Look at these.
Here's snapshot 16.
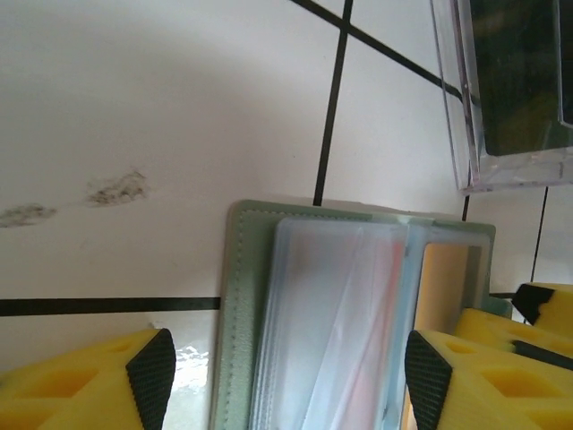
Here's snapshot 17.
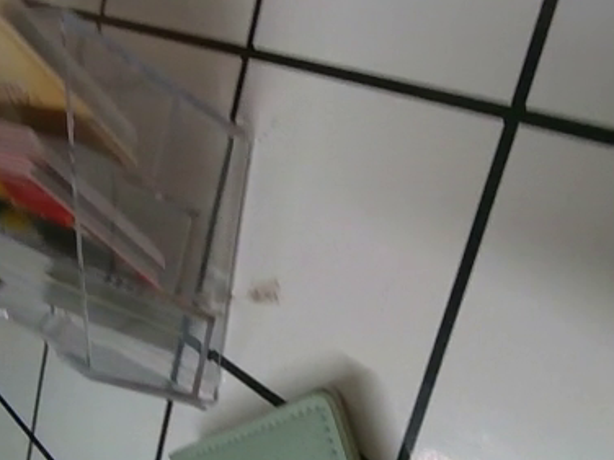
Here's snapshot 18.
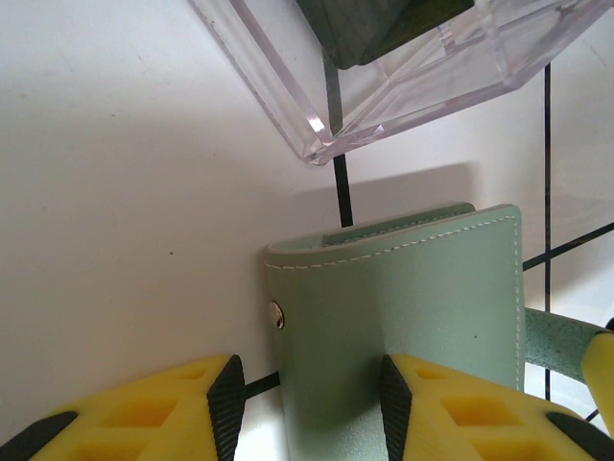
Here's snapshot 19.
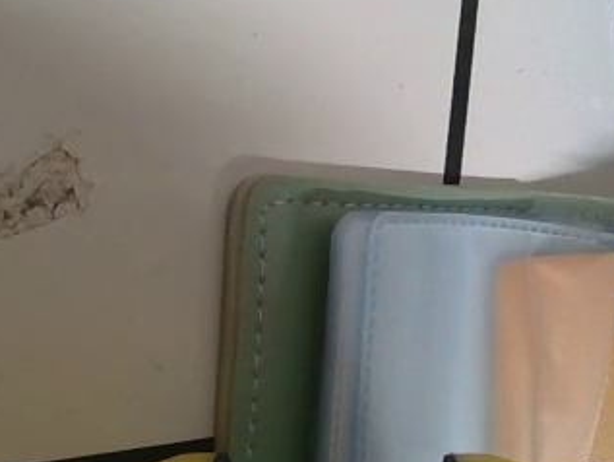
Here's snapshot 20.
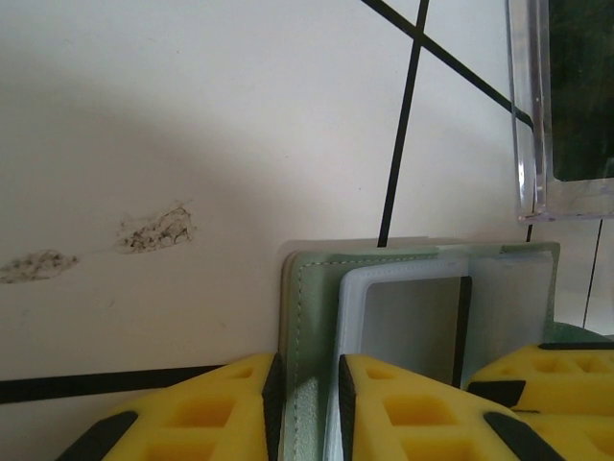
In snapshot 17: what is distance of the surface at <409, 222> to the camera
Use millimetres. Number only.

168

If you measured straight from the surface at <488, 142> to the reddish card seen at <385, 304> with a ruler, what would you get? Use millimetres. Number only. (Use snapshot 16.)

97

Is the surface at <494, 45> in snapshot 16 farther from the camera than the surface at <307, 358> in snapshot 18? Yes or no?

Yes

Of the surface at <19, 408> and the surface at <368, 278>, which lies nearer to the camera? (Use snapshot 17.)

surface at <368, 278>

